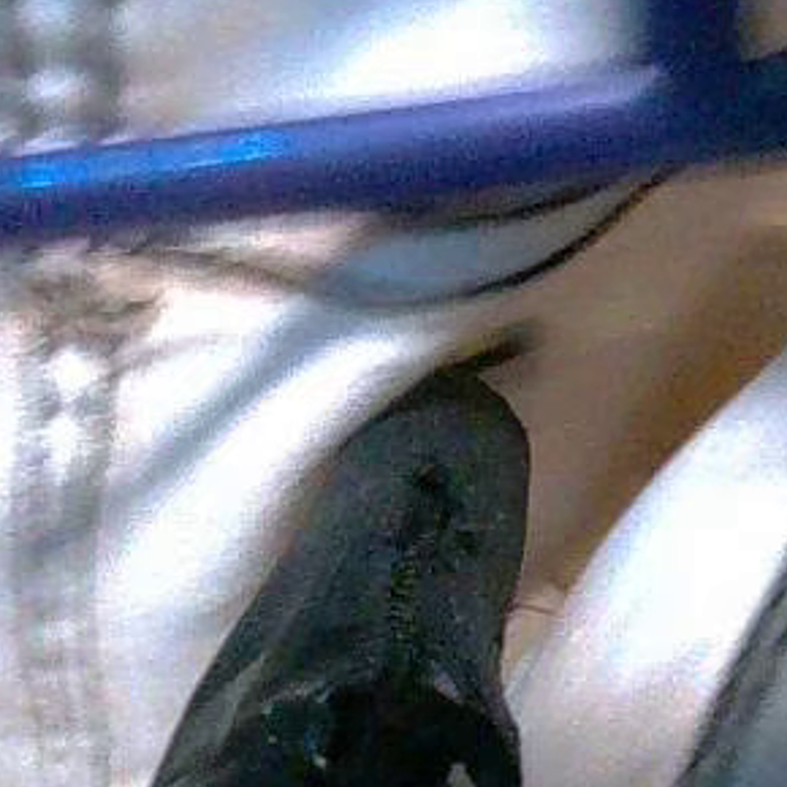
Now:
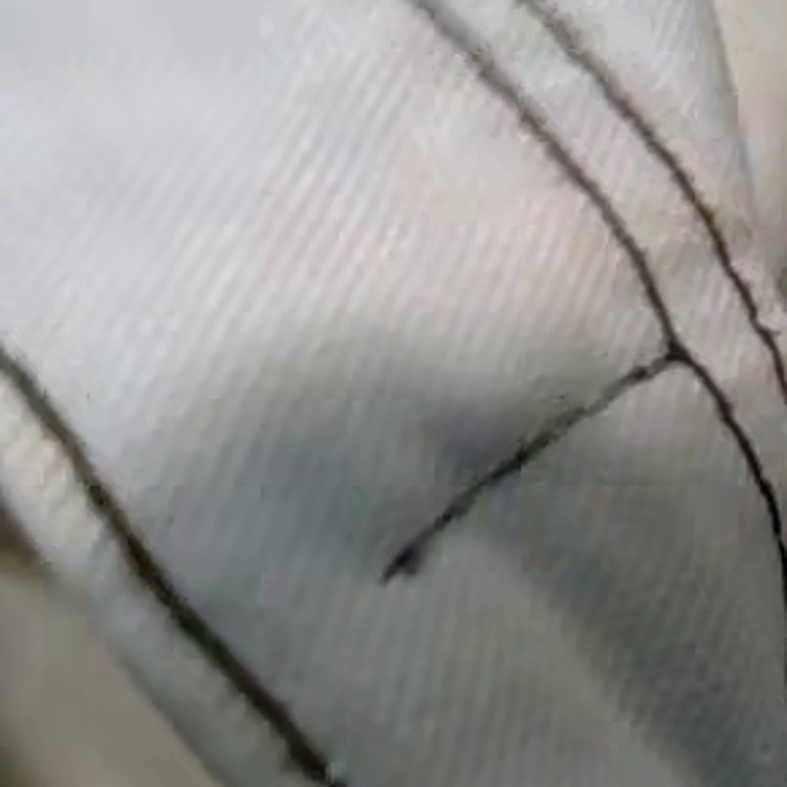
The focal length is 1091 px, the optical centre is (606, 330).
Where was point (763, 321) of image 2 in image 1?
moved
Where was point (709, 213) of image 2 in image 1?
moved
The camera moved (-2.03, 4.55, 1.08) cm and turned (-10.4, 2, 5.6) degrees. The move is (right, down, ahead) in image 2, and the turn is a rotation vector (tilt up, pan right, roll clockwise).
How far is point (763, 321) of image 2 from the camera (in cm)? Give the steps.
Same point in image 1: it moved, so can't triangulate
Estimated depth ~ 6.6 cm
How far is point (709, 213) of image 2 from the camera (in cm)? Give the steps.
Same point in image 1: it moved, so can't triangulate
Estimated depth ~ 6.6 cm
